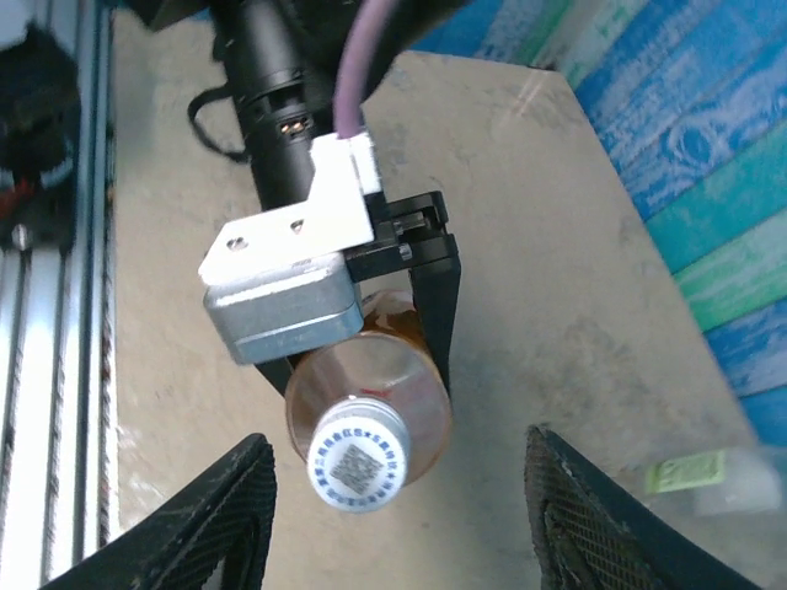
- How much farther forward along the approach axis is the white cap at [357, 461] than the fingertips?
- Roughly 3.1 cm ahead of the tips.
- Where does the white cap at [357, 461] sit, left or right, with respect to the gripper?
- Should be left.
